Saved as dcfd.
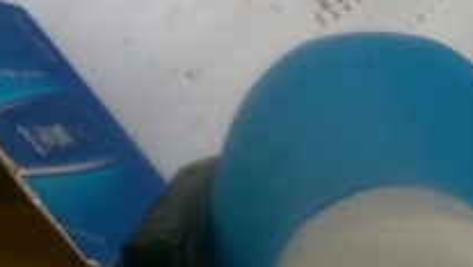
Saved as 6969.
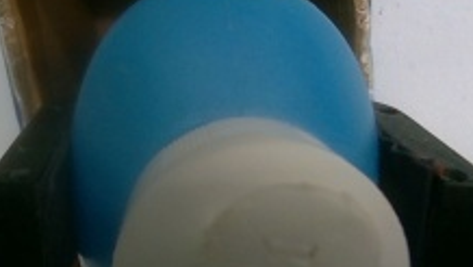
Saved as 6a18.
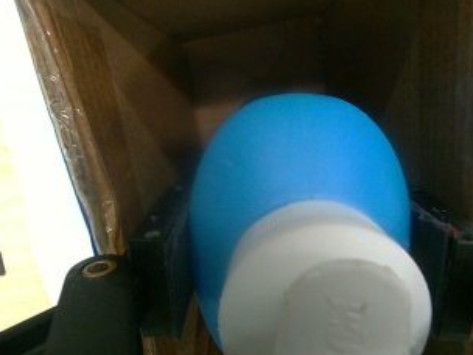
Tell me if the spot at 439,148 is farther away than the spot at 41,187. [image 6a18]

no

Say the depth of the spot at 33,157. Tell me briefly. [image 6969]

Maybe 74 millimeters.

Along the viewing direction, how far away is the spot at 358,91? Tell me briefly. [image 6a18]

Maybe 158 millimeters.

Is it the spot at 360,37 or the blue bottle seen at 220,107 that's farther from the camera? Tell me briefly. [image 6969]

the spot at 360,37

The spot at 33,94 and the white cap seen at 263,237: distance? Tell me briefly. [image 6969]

Roughly 96 millimeters.

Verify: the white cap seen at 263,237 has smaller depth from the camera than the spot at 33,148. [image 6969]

yes

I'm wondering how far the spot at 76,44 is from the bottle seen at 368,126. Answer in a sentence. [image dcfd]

That's roughly 405 millimeters.

